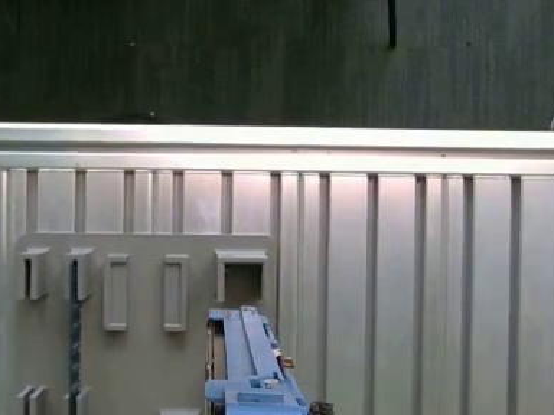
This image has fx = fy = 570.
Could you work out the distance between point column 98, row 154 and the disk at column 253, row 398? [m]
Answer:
0.341 m
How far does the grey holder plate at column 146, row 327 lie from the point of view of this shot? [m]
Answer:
0.446 m
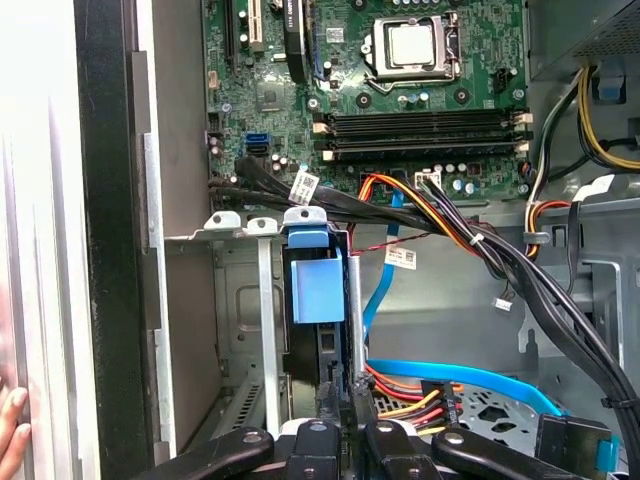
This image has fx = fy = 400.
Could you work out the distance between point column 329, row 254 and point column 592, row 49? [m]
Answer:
0.240 m
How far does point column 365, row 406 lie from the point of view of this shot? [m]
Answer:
0.136 m
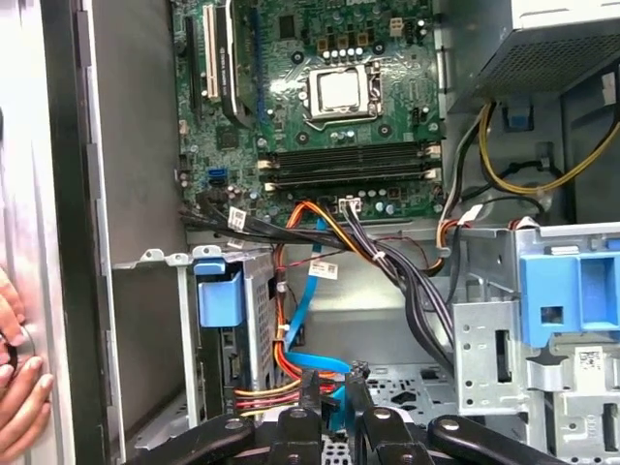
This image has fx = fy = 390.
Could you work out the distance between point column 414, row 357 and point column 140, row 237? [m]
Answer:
0.268 m
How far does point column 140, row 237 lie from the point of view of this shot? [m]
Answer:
0.299 m
